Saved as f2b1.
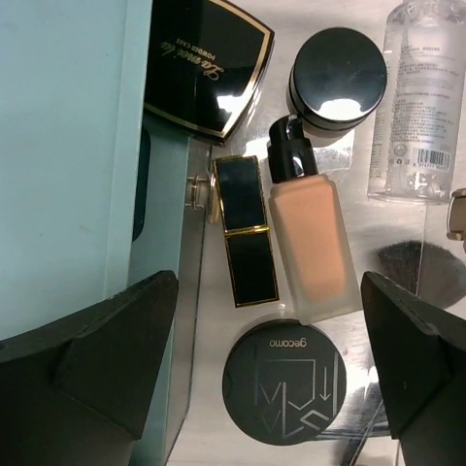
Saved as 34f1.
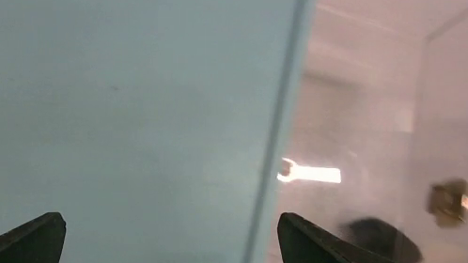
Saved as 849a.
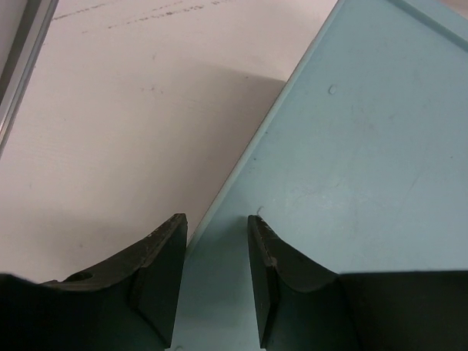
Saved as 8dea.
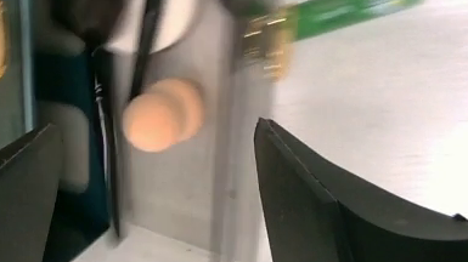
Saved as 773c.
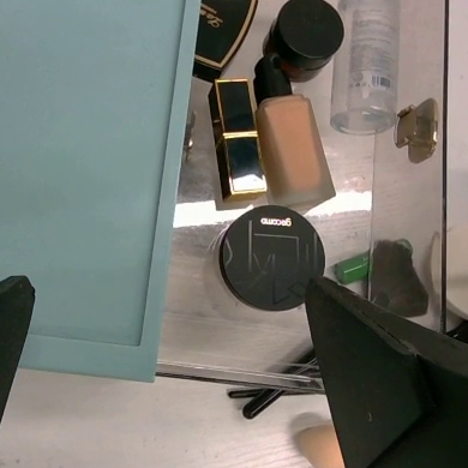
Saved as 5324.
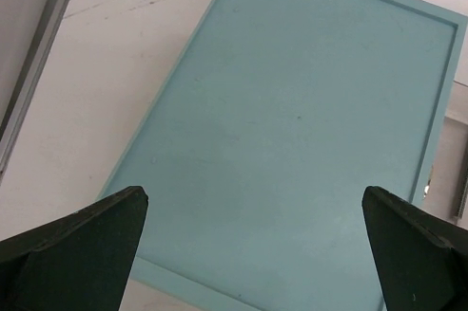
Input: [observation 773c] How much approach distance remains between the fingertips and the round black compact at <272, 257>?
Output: 7.9 cm
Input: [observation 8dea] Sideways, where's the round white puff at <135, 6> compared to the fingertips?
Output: left by 1.7 cm
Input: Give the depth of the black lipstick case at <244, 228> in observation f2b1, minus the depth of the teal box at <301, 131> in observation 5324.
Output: -12.0 cm
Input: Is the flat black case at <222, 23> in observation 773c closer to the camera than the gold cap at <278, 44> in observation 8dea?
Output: no
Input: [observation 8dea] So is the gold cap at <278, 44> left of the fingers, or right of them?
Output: right
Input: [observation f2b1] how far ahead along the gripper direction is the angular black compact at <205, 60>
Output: 10.1 cm
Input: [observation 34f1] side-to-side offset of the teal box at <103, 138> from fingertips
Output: left by 4.7 cm
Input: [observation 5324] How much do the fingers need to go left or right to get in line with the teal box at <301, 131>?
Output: right by 2.8 cm
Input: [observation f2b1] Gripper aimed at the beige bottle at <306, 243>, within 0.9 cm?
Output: no
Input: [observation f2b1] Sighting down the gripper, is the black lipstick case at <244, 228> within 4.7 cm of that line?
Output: yes
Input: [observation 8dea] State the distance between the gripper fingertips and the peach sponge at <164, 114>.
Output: 11.7 cm
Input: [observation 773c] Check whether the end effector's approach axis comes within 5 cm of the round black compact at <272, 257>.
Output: no
